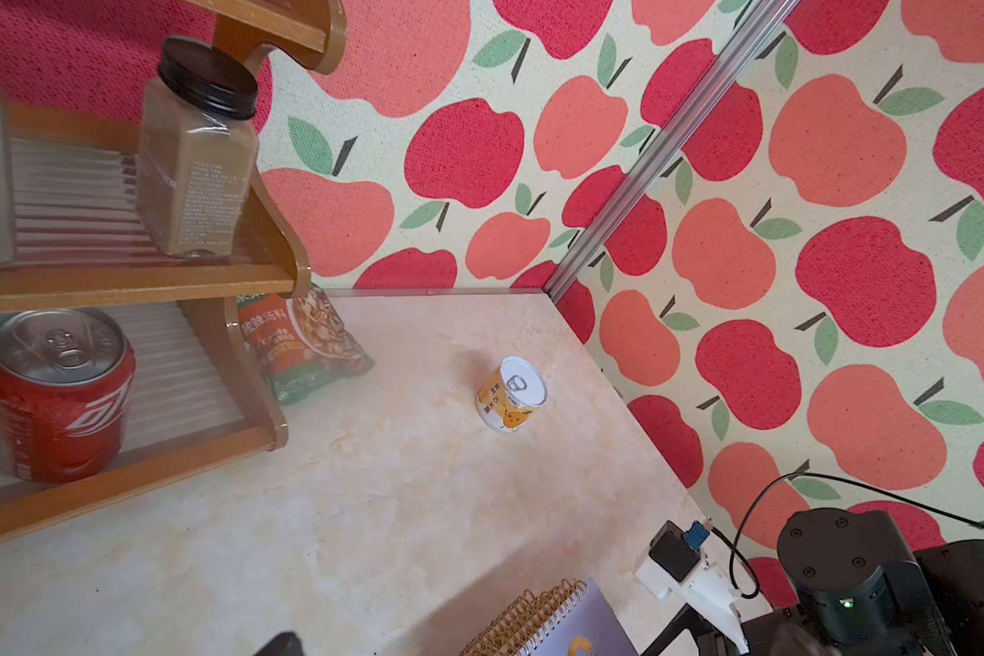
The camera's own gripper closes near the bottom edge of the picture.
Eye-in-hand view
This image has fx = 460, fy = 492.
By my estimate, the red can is 9.6 inches from the camera.
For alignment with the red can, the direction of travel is left.
